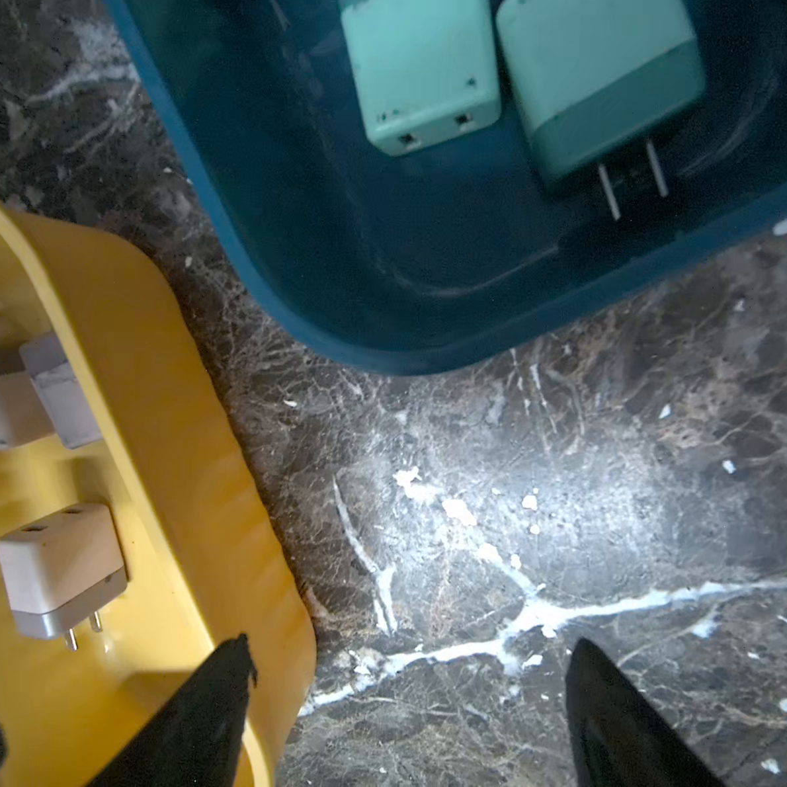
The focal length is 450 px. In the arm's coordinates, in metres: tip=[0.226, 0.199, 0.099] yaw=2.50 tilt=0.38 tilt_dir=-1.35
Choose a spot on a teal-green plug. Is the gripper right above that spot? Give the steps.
Teal-green plug: at (420, 38)
Where the gripper would land: (470, 482)
Offset right in the image ≈ -0.014 m
Offset up in the image ≈ 0.132 m
Image right, in the arm's axes = (cos(yaw), sin(yaw)) = (cos(2.50), sin(2.50)) = (-0.801, 0.598)
Image up, in the arm's axes = (-sin(yaw), cos(yaw)) = (-0.598, -0.801)
Move = offset right * image right + offset up * image up = -0.014 * (-0.801, 0.598) + 0.132 * (-0.598, -0.801) = (-0.068, -0.114) m
Goal = tip + move = (0.226, 0.199) + (-0.068, -0.114) = (0.158, 0.085) m
Distance to move = sqrt((-0.068)^2 + (-0.114)^2) = 0.133 m
Lined up (within 0.02 m)? 0.133 >= 0.02, so no
